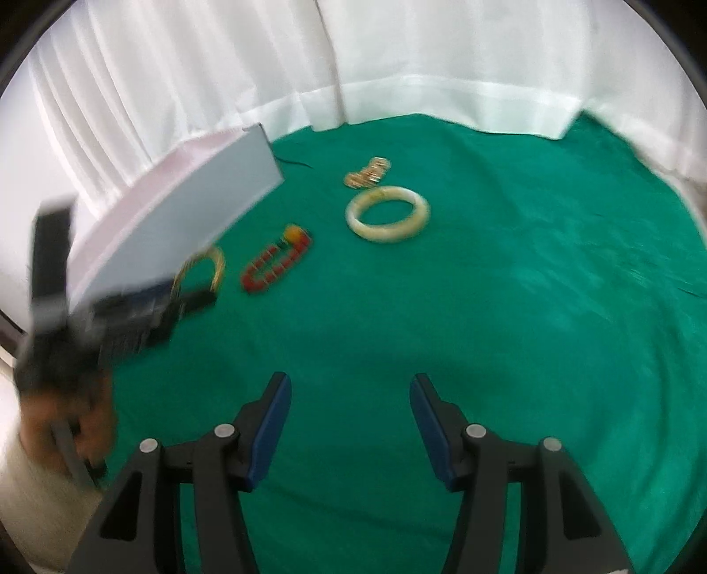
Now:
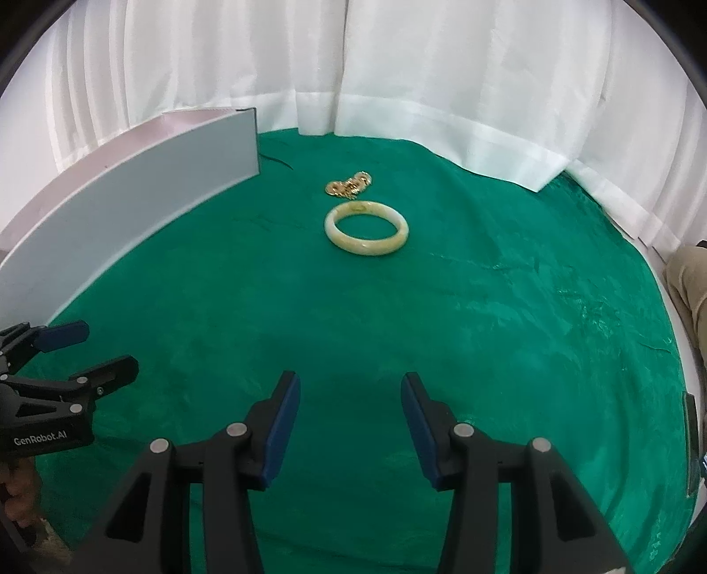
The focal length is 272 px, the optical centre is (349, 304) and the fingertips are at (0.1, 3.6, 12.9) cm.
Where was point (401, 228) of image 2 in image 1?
[419, 207]
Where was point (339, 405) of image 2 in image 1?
[368, 386]
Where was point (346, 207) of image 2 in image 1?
[365, 198]
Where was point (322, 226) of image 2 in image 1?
[345, 220]
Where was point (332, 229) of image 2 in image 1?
[353, 222]
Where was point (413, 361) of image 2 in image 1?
[438, 339]
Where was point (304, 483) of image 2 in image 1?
[338, 456]
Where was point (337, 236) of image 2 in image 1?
[359, 228]
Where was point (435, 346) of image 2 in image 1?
[458, 321]
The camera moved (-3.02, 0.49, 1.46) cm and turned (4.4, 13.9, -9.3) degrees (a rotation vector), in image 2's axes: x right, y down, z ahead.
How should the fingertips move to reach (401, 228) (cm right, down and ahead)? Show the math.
In image 1: (419, 207)
Lens distortion: too large to triangulate
Depth by eye ~ 24.0 cm
Right of the camera ~ 4.8 cm
Down from the camera ~ -7.1 cm
Offset = (right, down, depth) - fingertips = (4.8, -7.1, 24.0) - (0.1, 3.6, 12.9) = (4.7, -10.7, 11.1) cm
Between the fingers? no
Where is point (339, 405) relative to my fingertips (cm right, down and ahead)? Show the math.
In image 1: (368, 386)
Lens distortion: small
With the camera's turn undone = (368, 386) rotated by (-4.4, -13.9, 9.3) degrees = (285, 408)
Parallax in x = 285 - 339 = -54 px
Pixels from centre = 285 - 349 = -64 px
Depth = (focal length * move right - pixels from centre * move ahead) / parallax = (272 * (-3.02) - (-64) * 1.46) / (-54) = (-821.44 - (-93.44)) / (-54) = -728 / (-54) = 13.5 cm
Right of the camera ~ -0.6 cm
Down from the camera ~ 5.2 cm
Offset = (right, down, depth) - fingertips = (-0.6, 5.2, 13.5) - (0.1, 3.6, 12.9) = (-0.7, 1.6, 0.6) cm
Between the fingers? maybe
